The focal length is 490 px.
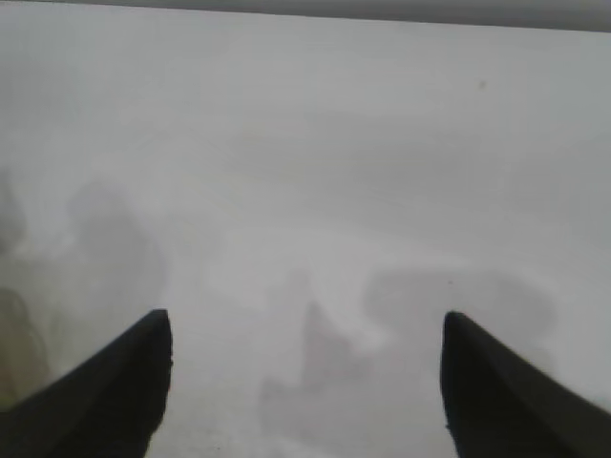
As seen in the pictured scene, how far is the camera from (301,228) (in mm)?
312

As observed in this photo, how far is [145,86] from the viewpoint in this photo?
1.319 ft

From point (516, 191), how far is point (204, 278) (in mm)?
198

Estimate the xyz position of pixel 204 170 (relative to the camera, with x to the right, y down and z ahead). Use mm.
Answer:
(-74, -34, 348)

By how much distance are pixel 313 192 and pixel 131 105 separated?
0.595ft

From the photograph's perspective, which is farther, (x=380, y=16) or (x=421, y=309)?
(x=380, y=16)

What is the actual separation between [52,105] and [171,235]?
0.183 meters

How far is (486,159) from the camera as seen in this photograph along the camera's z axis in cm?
29.6

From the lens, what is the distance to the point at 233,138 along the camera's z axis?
1.153 feet

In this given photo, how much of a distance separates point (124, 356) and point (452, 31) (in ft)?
1.118

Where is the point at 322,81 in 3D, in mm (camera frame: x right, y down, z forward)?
(10, -101, 361)

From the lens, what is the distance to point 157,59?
41.4 cm

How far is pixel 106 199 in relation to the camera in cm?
36.5

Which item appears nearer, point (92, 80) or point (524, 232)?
point (524, 232)

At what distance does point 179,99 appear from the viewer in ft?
1.257

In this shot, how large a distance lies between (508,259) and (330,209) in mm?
108

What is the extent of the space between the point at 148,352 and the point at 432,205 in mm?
222

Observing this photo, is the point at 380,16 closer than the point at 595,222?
No

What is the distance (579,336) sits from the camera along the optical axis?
251 mm

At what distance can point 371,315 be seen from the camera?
0.282 metres

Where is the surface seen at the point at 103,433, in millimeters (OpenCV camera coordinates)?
(-35, 37, 84)
